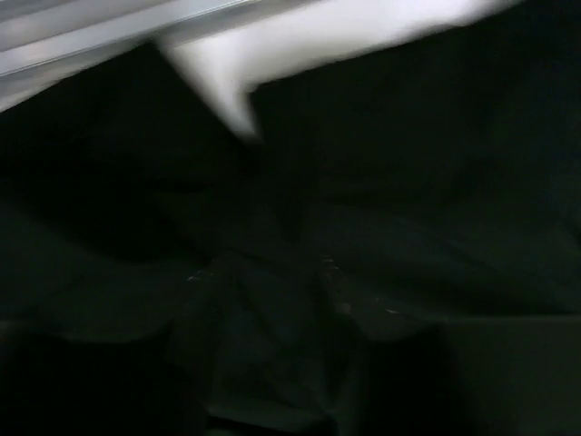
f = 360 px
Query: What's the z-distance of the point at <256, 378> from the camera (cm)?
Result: 25.0 cm
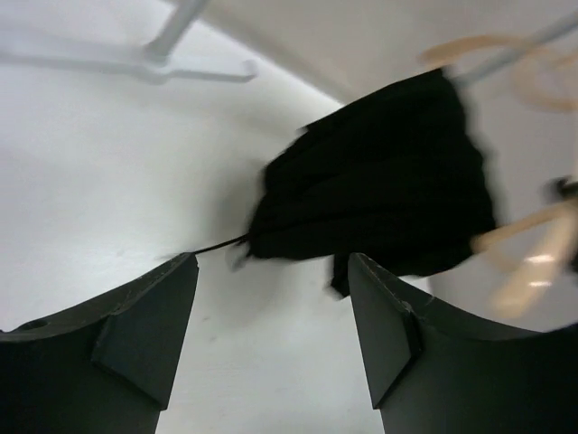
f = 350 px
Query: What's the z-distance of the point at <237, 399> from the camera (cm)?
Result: 41.8 cm
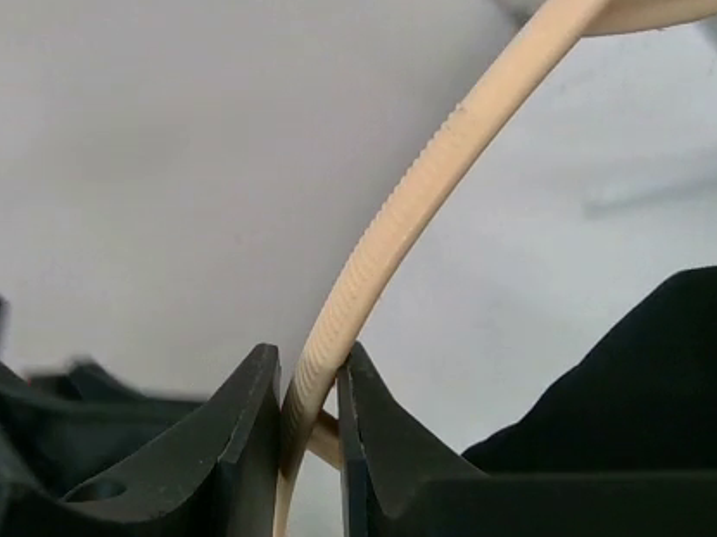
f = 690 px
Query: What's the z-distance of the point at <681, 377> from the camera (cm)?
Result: 18.5 cm
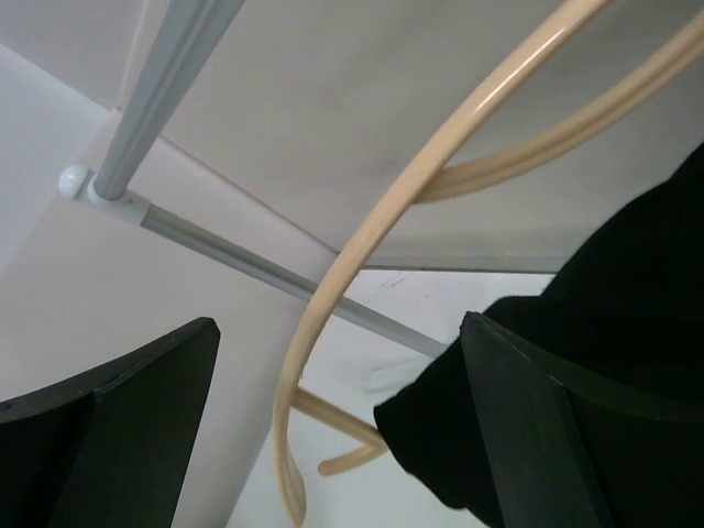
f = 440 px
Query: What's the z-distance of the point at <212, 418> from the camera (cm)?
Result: 89.9 cm
